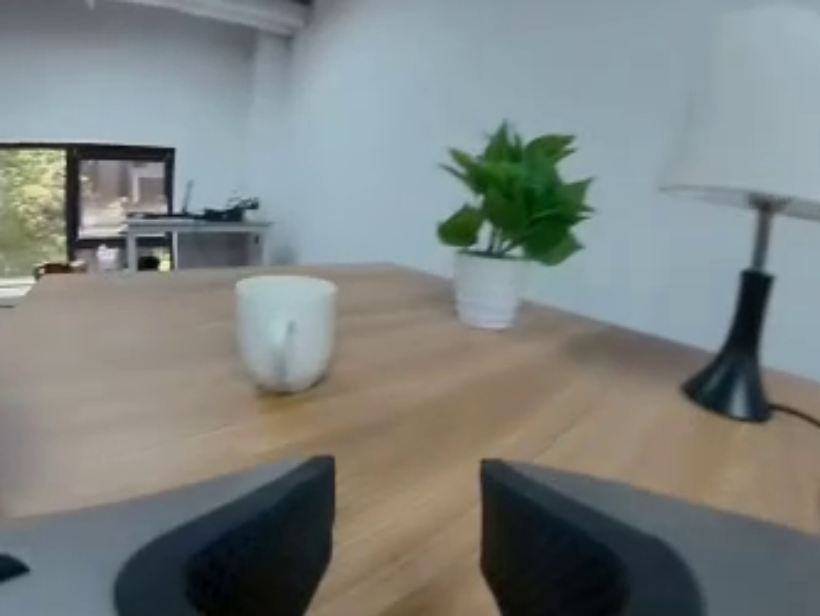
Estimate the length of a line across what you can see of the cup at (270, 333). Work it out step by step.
True span ~ 7.4 cm
Edge pixels: (237, 333), (333, 333)
Span in pixels = 333 - 237 = 96 px
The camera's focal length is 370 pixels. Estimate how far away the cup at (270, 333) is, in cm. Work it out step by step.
Distance from the camera = focal length * true span / span in pixels = 370 * 7.4 / 96 = 28.5 cm
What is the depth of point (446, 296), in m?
0.68
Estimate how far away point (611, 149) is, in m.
0.97
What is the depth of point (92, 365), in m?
0.27
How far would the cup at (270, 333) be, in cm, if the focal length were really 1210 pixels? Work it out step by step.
Distance from the camera = focal length * true span / span in pixels = 1210 * 7.4 / 96 = 93.3 cm
